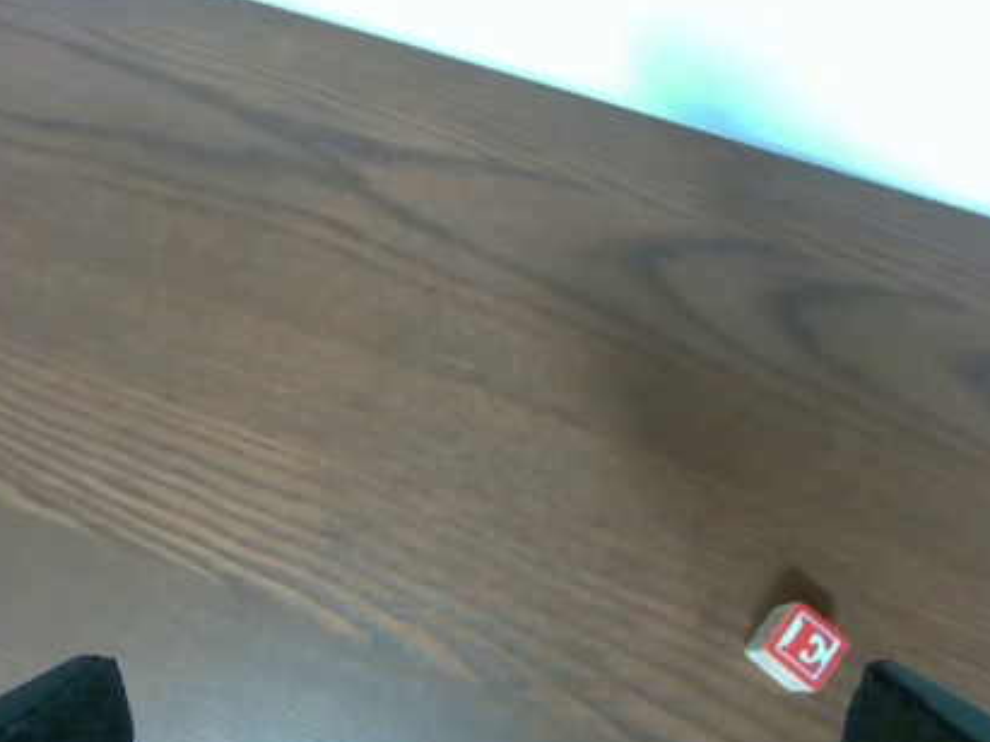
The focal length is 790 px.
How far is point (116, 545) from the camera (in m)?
0.403
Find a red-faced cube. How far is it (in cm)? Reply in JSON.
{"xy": [798, 646], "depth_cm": 35.9}
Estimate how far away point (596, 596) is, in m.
0.396
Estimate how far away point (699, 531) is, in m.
0.407
